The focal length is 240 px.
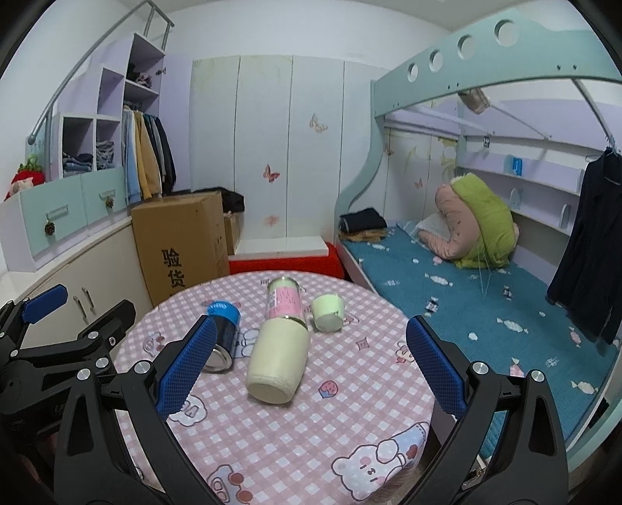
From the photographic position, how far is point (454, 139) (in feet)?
5.706

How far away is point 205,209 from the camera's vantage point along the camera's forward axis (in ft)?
3.444

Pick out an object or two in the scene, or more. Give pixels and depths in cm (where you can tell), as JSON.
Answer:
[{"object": "round pink checked table", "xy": [350, 420], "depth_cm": 24.7}, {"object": "small pale green cup", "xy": [329, 312], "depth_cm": 39.6}, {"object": "dark coat", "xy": [591, 249]}]

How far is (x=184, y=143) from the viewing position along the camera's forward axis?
4.753 feet

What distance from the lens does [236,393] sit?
0.928ft

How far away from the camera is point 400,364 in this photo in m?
0.333

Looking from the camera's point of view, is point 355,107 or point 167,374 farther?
point 355,107

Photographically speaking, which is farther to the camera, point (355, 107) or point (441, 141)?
point (441, 141)

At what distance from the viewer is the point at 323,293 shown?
54.6 centimetres

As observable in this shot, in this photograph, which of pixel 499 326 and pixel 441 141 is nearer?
pixel 499 326

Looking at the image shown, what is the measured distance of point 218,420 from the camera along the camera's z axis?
23.5cm

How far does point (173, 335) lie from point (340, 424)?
33.9 centimetres

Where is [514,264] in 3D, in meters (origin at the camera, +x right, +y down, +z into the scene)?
(1.484, 0.107, 1.274)

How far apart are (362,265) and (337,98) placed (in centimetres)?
126.3

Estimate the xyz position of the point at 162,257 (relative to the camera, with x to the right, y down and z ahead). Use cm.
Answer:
(-77.7, 3.8, 107.3)

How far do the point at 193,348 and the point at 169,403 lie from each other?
0.094ft

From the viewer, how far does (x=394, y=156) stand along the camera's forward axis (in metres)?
1.761

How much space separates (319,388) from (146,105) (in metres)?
2.042
